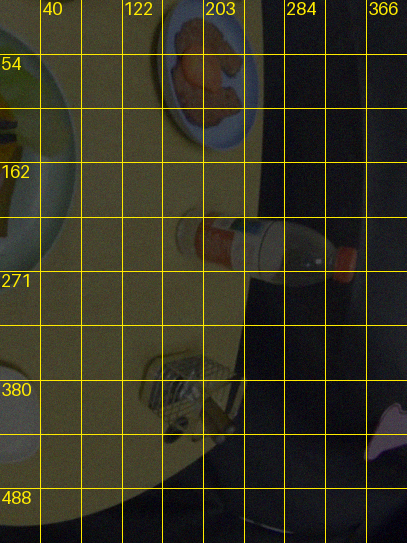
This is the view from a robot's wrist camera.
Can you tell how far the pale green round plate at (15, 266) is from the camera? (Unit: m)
0.210 metres
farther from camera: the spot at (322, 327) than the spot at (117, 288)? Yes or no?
Yes
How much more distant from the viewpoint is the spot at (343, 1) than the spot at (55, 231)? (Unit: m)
0.195 metres
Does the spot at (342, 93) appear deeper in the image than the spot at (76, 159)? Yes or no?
Yes
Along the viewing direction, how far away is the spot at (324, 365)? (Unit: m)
0.635 metres
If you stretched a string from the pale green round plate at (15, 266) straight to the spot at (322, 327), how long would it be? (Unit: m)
0.626 metres
